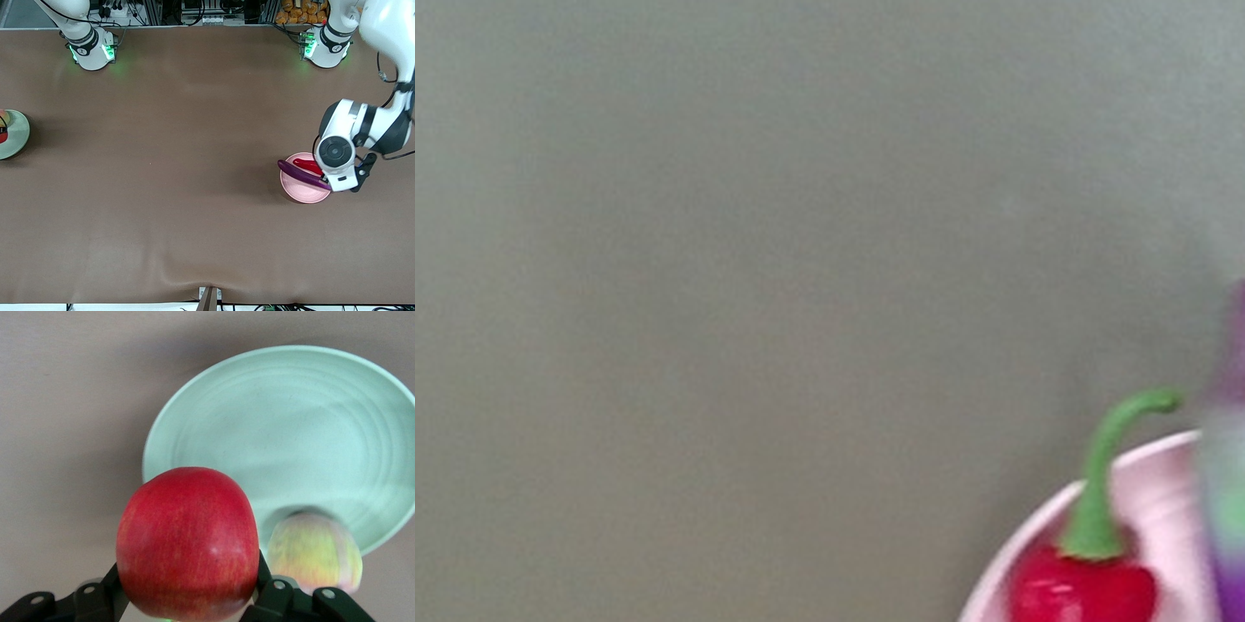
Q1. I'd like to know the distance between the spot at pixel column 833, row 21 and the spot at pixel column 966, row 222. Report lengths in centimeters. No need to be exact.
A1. roughly 10 cm

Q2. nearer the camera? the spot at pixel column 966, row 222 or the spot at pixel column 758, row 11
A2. the spot at pixel column 966, row 222

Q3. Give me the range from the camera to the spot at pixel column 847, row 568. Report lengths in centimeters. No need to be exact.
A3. roughly 33 cm

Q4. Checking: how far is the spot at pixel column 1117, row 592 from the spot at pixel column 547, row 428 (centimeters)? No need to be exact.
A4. roughly 25 cm

